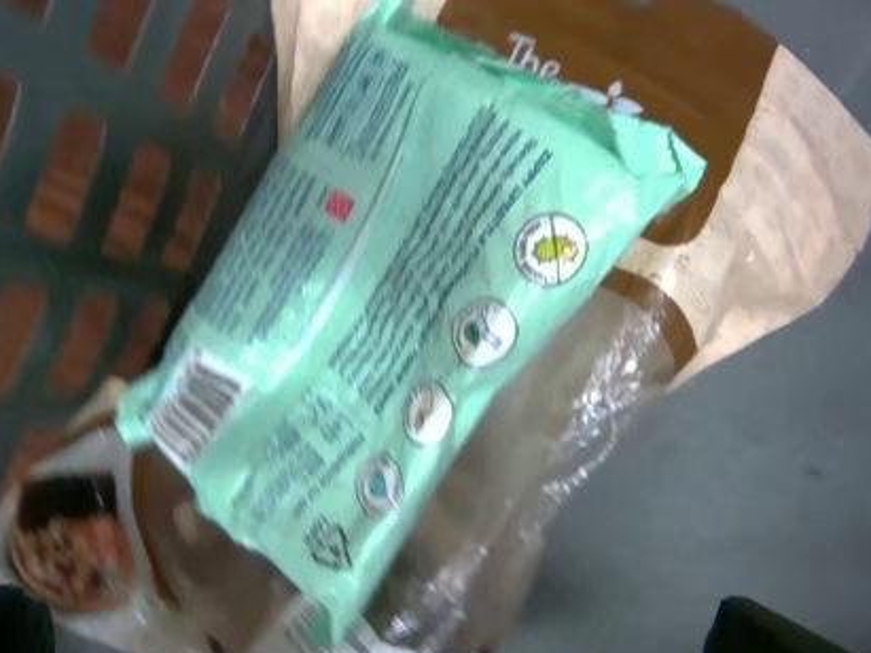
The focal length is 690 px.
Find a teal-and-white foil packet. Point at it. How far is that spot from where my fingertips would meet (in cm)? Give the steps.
Where the fingertips would meet: pixel (364, 626), depth ≈ 9.5 cm
Teal-and-white foil packet: pixel (460, 193), depth ≈ 13.5 cm
Ahead = object depth - fingertip depth = 13.5 - 9.5 = 4.0 cm
Right of the fingertips ≈ 1.9 cm
Down from the fingertips ≈ -7.1 cm
Total distance = sqrt(ahead^2 + right^2 + down^2) = sqrt(4.0^2 + 1.9^2 + (-7.1)^2) = 8.4 cm
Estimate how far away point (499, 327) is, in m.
0.131
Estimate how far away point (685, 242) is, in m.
0.140
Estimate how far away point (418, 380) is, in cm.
14.1
